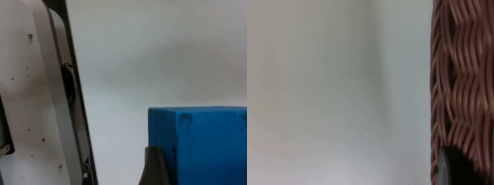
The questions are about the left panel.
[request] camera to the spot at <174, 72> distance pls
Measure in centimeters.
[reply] 26.0 centimeters
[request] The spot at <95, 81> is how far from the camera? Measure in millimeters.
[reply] 257 millimeters
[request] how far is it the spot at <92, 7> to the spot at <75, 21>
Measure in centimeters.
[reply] 2.3 centimeters
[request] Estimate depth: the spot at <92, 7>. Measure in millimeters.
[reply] 244 millimeters
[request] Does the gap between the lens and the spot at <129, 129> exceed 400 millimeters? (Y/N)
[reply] N
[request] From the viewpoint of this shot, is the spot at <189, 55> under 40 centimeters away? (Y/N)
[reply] Y
